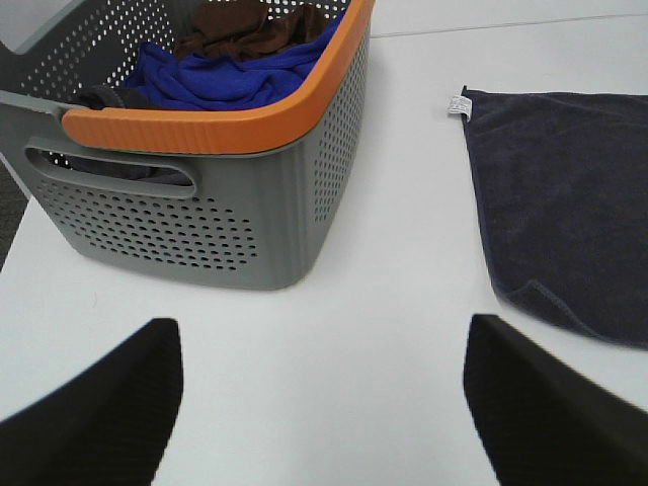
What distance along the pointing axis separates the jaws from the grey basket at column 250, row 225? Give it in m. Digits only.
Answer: 0.22
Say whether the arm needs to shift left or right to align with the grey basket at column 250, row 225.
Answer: left
